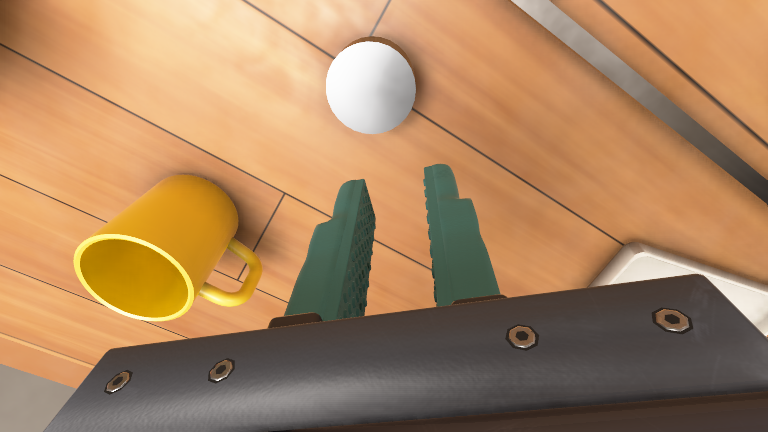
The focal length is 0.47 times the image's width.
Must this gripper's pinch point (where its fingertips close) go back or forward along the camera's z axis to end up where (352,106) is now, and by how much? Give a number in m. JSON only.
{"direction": "forward", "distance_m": 0.103}

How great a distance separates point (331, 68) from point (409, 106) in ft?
0.19

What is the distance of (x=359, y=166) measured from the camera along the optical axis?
0.31m

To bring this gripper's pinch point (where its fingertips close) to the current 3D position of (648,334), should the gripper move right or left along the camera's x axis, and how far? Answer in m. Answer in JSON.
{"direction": "right", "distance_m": 0.031}

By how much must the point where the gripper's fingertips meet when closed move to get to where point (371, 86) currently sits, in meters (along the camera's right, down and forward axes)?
(-0.014, -0.077, 0.095)

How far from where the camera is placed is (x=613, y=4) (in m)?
0.24

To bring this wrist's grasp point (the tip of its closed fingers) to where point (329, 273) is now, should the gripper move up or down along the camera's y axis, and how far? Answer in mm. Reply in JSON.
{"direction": "down", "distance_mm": 25}

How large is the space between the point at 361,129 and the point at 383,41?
0.06 meters

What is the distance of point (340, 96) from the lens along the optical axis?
0.826ft

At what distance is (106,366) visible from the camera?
72 mm

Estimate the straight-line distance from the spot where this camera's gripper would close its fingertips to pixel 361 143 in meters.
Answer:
0.15

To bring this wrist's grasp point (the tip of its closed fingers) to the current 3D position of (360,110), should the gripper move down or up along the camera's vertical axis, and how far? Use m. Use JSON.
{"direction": "up", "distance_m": 0.063}

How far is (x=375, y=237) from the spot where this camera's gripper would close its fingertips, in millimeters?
194

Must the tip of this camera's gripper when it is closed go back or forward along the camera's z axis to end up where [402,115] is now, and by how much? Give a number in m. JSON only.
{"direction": "forward", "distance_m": 0.105}

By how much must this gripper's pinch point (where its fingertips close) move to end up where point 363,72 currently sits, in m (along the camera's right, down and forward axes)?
(-0.019, -0.084, 0.091)

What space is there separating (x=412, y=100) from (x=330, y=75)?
0.185 feet

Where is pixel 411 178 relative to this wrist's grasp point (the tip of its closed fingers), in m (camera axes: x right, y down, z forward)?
(0.017, -0.022, 0.158)

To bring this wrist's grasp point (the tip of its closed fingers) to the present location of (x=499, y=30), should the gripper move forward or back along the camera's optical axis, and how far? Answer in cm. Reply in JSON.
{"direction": "forward", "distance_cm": 9.6}

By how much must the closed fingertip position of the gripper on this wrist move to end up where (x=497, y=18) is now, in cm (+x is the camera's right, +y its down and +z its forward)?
(6.8, -12.0, 9.3)

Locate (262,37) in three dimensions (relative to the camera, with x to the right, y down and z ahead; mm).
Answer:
(-84, -123, 257)
